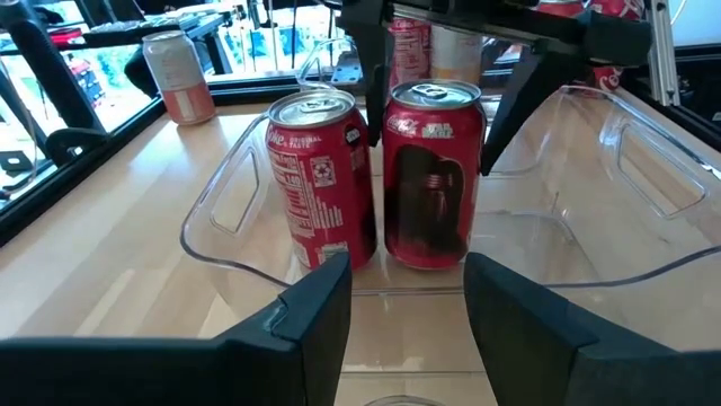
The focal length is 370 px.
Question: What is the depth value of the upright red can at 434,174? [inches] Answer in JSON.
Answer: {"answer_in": 8.5}

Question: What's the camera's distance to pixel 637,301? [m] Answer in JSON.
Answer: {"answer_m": 0.239}

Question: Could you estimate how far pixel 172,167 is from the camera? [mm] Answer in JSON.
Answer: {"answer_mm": 444}

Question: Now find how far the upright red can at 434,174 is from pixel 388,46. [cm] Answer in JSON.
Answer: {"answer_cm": 7.8}

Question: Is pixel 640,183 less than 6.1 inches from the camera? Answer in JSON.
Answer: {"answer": false}

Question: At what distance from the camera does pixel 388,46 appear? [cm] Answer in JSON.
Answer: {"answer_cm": 21.0}

